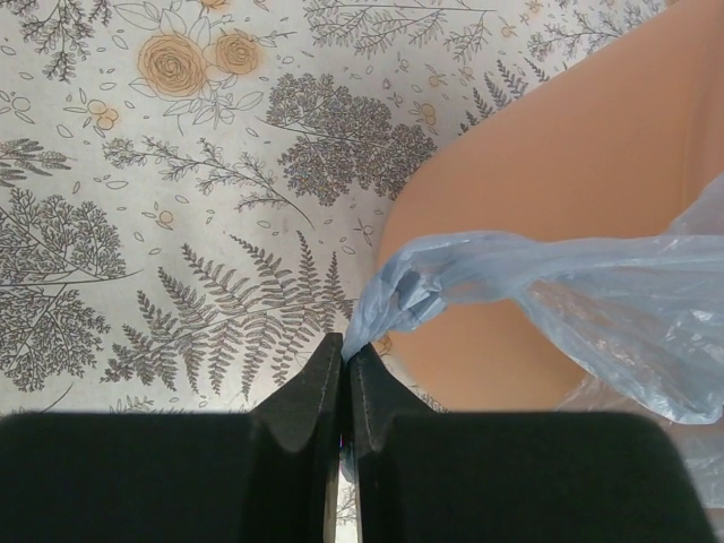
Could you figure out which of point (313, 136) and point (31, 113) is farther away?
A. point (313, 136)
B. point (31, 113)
A
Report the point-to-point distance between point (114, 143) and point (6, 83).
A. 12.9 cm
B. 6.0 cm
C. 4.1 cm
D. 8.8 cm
B
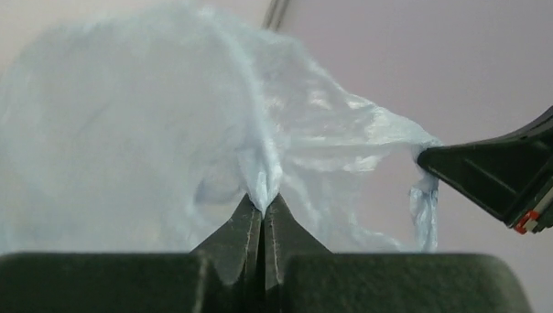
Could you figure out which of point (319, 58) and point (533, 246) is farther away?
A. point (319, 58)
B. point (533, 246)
A
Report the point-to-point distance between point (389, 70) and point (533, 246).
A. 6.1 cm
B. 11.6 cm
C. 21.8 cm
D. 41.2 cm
D
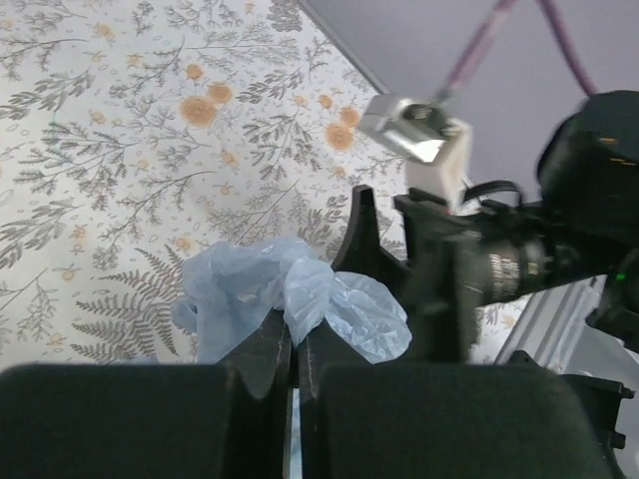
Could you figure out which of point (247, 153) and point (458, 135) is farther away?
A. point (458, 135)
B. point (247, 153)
B
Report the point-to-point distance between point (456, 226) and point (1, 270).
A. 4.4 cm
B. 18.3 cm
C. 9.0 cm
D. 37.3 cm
D
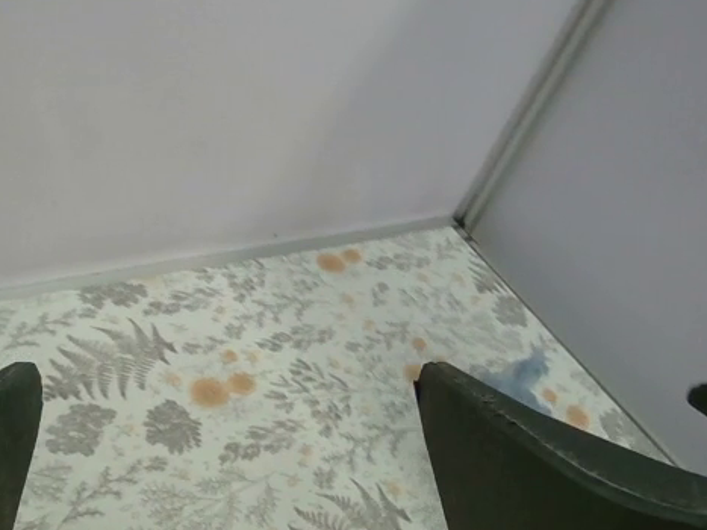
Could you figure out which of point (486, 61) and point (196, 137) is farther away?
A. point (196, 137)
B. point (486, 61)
B
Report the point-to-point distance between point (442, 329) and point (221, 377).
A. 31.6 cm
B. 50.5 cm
A
